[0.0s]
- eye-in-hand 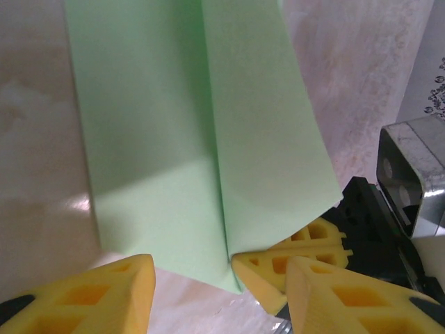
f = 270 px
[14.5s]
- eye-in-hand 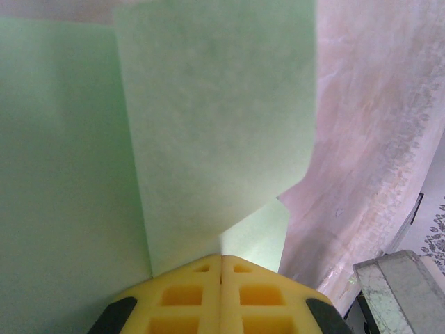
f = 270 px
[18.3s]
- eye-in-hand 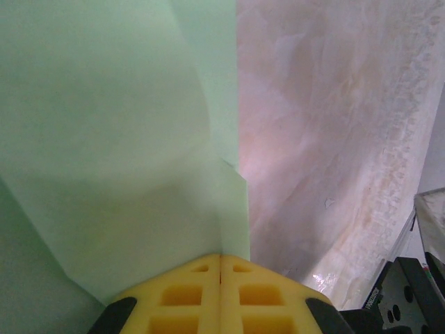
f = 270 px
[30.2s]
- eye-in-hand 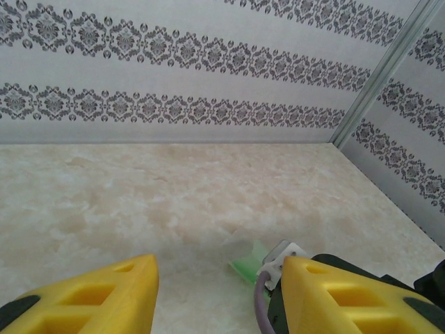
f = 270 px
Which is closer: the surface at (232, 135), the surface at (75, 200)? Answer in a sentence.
That would be the surface at (75, 200).

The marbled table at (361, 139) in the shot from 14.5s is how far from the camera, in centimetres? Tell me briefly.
Approximately 16.2 centimetres.

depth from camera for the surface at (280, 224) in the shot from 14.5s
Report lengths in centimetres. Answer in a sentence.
That's 12.0 centimetres.

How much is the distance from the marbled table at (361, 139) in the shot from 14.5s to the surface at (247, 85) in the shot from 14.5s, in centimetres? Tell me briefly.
Approximately 11.7 centimetres.

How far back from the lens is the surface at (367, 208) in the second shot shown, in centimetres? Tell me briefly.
23.6 centimetres, roughly.

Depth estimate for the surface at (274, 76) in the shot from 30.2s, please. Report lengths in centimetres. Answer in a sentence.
Its depth is about 67.1 centimetres.

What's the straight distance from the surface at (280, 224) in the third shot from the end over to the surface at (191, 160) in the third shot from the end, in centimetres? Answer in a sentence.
I'd say 6.5 centimetres.

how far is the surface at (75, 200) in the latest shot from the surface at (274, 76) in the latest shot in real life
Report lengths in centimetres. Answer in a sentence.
It comes to 51.7 centimetres.

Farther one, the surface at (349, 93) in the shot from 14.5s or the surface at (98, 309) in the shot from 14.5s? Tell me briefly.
Looks like the surface at (349, 93) in the shot from 14.5s.

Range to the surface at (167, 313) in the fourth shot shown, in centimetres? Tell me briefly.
Looks like 35.6 centimetres.

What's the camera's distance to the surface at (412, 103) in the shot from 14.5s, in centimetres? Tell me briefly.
Looks like 22.6 centimetres.

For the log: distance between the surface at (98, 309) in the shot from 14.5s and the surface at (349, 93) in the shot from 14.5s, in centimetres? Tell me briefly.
About 12.9 centimetres apart.

